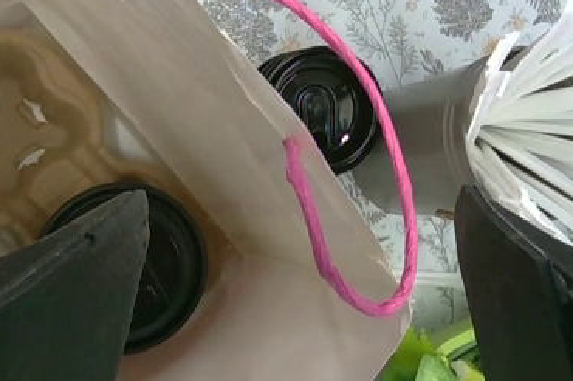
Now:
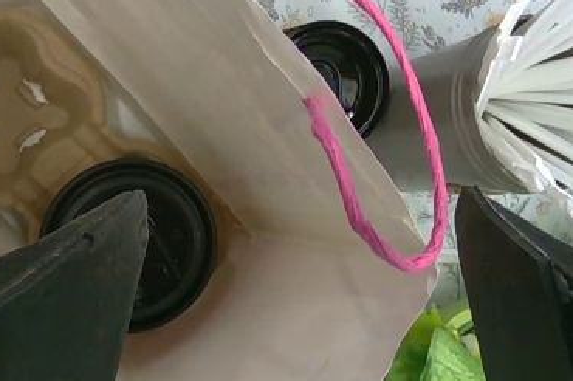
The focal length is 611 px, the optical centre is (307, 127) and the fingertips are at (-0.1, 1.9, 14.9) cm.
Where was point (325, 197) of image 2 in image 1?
[305, 234]
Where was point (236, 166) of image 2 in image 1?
[227, 192]
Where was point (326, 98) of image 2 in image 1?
[303, 140]
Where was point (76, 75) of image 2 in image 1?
[75, 96]
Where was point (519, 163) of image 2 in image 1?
[505, 197]
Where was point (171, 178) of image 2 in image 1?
[163, 203]
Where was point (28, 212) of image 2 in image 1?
[25, 232]
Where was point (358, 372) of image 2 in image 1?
out of view
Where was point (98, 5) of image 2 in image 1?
[95, 32]
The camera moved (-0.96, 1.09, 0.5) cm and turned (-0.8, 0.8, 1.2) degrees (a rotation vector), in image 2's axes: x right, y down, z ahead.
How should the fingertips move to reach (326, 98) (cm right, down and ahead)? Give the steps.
Same point in image 1: (303, 140)
Lens distortion: small
Corrected for the turn = (303, 140) rotated by (0.8, -0.8, -1.2) degrees = (295, 132)
Disparity in y = 132 - 98 = 34 px
Pixels from centre = 132 - 127 = 5 px
Depth = (focal length * move down - pixels from centre * move ahead) / disparity = (611 * 1.09 - 5 * 0.5) / 34 = (665.99 - 2.5) / 34 = 663.49 / 34 = 19.5 cm
Right of the camera = (x - centre x) * depth / focal length = (326 - 307) * 19.5 / 611 = 0.6 cm
Down from the camera = (y - centre y) * depth / focal length = (98 - 127) * 19.5 / 611 = -0.9 cm
From the fingertips = (right, down, depth) - fingertips = (0.6, -0.9, 19.5) - (-0.1, 1.9, 14.9) = (0.7, -2.8, 4.6) cm
Would closing now pinch that exact spot? no
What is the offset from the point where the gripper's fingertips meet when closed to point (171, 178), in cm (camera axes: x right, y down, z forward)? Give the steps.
Same point in image 1: (163, 203)
Lens distortion: small
Corrected for the turn = (163, 203) rotated by (0.8, -0.8, -1.2) degrees = (156, 198)
Disparity in y = 198 - 178 = 20 px
Pixels from centre = 198 - 127 = 71 px
Depth = (focal length * move down - pixels from centre * move ahead) / disparity = (611 * 1.09 - 71 * 0.5) / 20 = (665.99 - 35.5) / 20 = 630.49 / 20 = 31.5 cm
Right of the camera = (x - centre x) * depth / focal length = (171 - 307) * 31.5 / 611 = -7.0 cm
Down from the camera = (y - centre y) * depth / focal length = (178 - 127) * 31.5 / 611 = 2.6 cm
From the fingertips = (right, down, depth) - fingertips = (-7.0, 2.6, 31.5) - (-0.1, 1.9, 14.9) = (-6.9, 0.7, 16.6) cm
Would closing now pinch that exact spot? no
